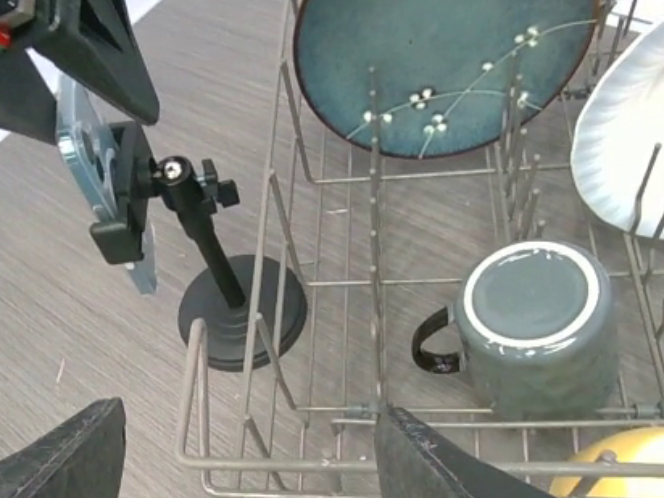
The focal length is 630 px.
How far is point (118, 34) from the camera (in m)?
0.289
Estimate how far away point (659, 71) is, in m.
0.370
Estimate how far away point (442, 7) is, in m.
0.447
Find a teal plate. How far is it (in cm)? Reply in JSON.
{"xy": [444, 29], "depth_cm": 46.2}
